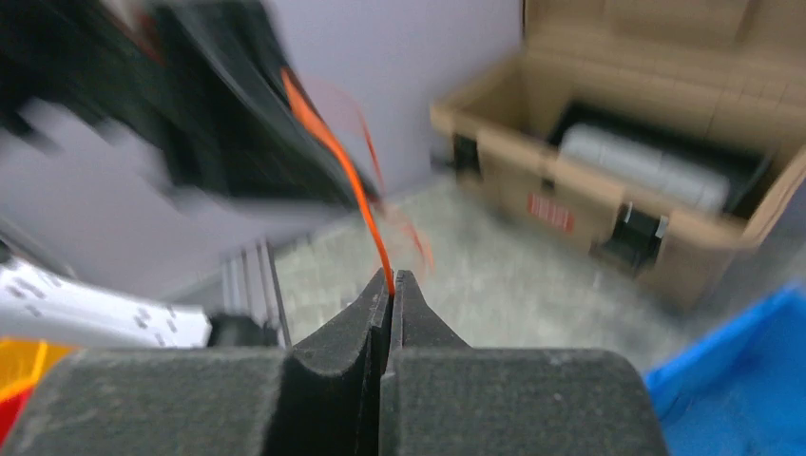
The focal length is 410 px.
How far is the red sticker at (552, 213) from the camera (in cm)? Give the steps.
True size: about 7.3 cm
Endpoints: (528, 200), (573, 225)
Apparent size = sqrt((573 - 528)^2 + (225 - 200)^2) = 51 px
Depth = focal length * true size / apparent size = 410 * 7.3 / 51 = 58.7 cm
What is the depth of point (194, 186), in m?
0.205
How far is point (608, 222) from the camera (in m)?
0.505
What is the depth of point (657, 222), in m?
0.421
